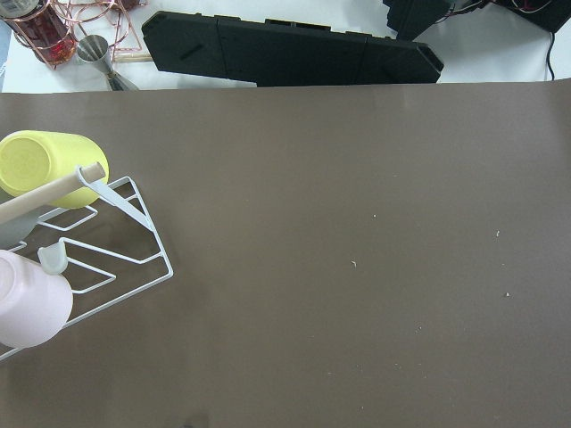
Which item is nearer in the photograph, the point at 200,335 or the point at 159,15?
the point at 200,335

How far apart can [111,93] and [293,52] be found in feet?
0.786

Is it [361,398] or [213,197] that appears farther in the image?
[213,197]

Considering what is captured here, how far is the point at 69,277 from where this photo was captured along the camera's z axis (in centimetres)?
47.4

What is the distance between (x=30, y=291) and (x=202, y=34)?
36.6 centimetres

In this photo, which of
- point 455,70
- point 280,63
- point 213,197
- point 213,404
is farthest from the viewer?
point 455,70

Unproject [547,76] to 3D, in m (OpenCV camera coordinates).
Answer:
(0.424, -0.228, 0.670)

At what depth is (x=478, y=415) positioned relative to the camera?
1.453ft

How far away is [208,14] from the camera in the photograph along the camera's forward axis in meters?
0.692

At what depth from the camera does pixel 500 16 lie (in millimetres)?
699

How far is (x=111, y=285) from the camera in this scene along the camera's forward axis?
0.473m

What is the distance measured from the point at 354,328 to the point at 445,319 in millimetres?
104

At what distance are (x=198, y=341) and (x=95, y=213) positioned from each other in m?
0.193

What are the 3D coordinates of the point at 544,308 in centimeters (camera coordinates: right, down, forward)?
(29.5, 10.5, 47.2)

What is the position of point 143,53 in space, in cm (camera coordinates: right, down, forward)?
(-22.7, -26.0, 65.9)

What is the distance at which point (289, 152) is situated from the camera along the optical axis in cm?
51.7

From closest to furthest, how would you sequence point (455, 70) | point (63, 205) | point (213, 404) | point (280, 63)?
point (63, 205) < point (213, 404) < point (280, 63) < point (455, 70)

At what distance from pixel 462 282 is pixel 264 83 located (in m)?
0.384

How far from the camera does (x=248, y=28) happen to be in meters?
0.507

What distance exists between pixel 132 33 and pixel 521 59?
636 millimetres

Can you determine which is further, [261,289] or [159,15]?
[159,15]

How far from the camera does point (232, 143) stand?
519 millimetres

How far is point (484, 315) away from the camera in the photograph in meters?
0.469
